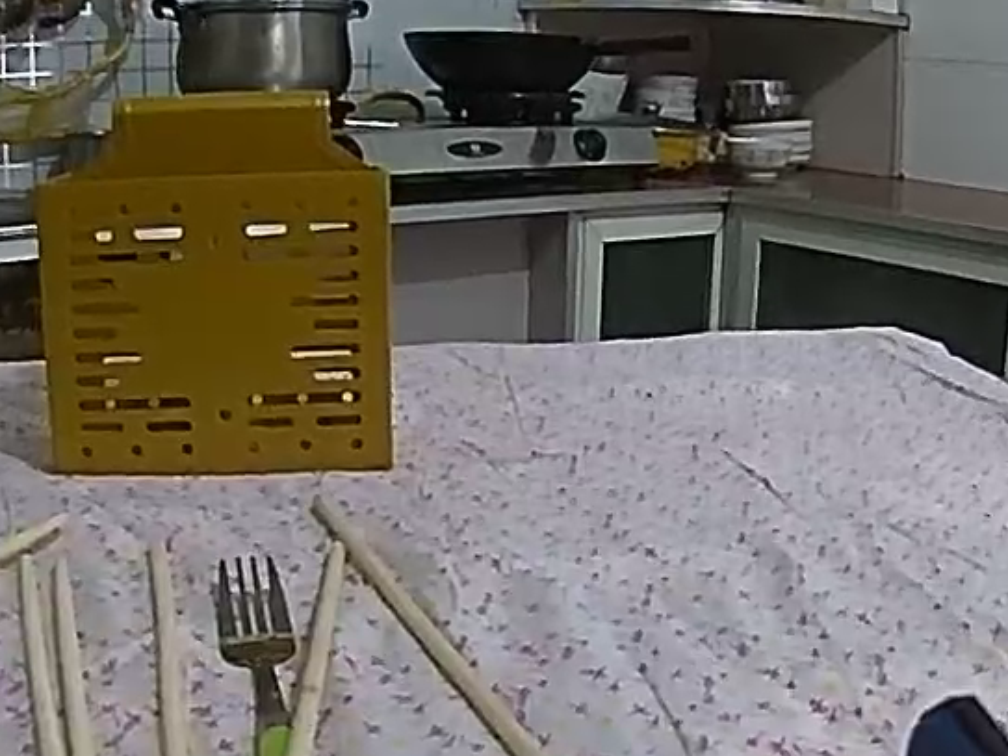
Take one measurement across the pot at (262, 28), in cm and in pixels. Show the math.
True size ≈ 23.2 cm
Edge pixels: (178, 31), (349, 33)
Size in the image = sqrt((349 - 178)^2 + (33 - 31)^2) = 171 px
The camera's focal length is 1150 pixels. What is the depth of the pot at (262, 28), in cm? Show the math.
Distance from the camera = focal length * true size / size in the image = 1150 * 23.2 / 171 = 156.0 cm
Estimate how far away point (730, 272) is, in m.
1.738
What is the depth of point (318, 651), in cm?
32.9
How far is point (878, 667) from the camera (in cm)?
31.7
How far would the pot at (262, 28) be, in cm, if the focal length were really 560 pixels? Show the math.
Distance from the camera = focal length * true size / size in the image = 560 * 23.2 / 171 = 76.0 cm
